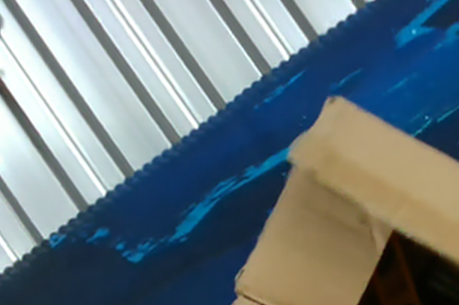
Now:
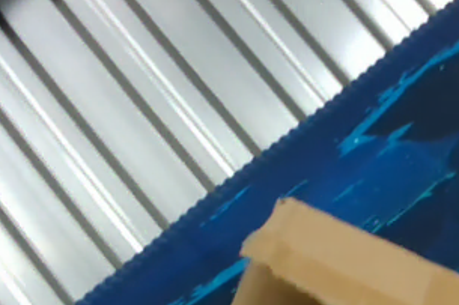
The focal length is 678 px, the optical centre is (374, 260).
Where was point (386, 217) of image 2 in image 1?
[436, 113]
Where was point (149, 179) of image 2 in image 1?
[208, 56]
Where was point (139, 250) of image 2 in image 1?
[195, 126]
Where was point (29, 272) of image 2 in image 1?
[91, 140]
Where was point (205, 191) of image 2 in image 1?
[260, 73]
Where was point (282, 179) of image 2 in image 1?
[336, 66]
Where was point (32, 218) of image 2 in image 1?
[94, 87]
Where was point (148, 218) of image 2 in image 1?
[202, 94]
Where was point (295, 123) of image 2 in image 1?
[354, 9]
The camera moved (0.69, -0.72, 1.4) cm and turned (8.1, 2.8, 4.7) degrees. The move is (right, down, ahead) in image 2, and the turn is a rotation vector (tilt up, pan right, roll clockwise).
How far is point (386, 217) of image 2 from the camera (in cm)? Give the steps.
Same point in image 1: (436, 113)
Lens distortion: small
With the camera's turn undone = (436, 113) rotated by (-8.1, -2.8, -4.7) degrees = (394, 208)
Disparity in y = 208 - 217 = -9 px, too small to triangulate
Depth by eye ≈ 46.3 cm
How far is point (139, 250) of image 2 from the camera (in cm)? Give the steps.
Same point in image 1: (195, 126)
Lens distortion: small
With the camera's turn undone = (195, 126) rotated by (-8.1, -2.8, -4.7) degrees = (156, 239)
Disparity in x = 156 - 139 = 17 px
Pixels from centre = 156 - 374 = -218 px
Depth = (focal length * move right - pixels from centre * move ahead) / disparity = (678 * 0.69 - (-218) * 1.4) / 17 = (467.82 - (-305.2)) / 17 = 773.02 / 17 = 45.5 cm
